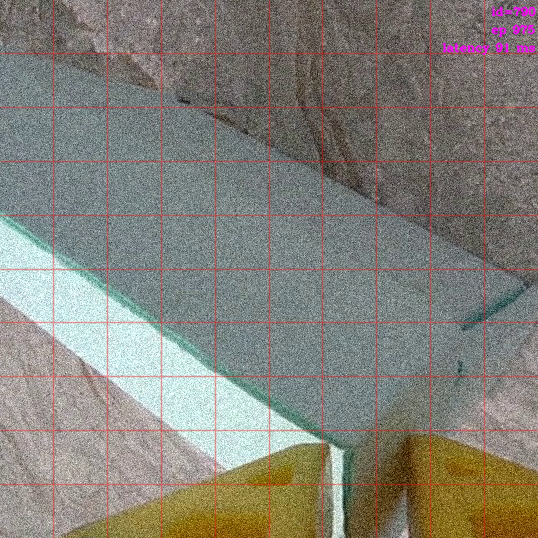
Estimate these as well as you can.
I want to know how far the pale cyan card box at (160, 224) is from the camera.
About 10.9 cm

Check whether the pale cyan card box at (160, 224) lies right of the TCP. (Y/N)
N

